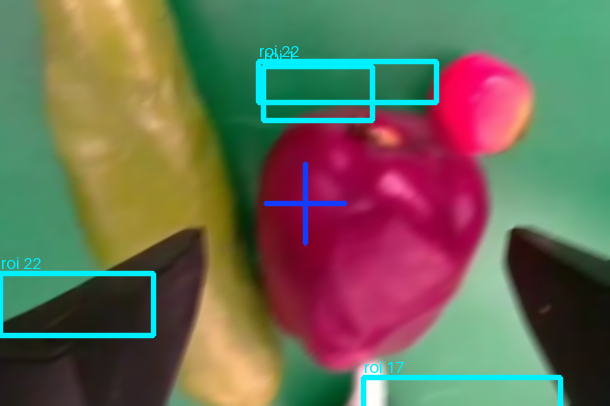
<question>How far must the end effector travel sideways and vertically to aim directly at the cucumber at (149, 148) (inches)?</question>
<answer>Left by 2.3 inches, then up by 0.7 inches</answer>
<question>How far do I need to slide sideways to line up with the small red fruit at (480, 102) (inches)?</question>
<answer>Right by 1.5 inches</answer>
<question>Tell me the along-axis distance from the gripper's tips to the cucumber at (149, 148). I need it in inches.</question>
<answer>1.0 inches</answer>
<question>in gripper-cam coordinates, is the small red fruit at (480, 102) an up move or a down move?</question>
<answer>Up</answer>
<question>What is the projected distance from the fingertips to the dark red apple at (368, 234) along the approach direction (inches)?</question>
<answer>0.3 inches</answer>
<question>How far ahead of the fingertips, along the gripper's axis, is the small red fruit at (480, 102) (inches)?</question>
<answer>1.9 inches</answer>
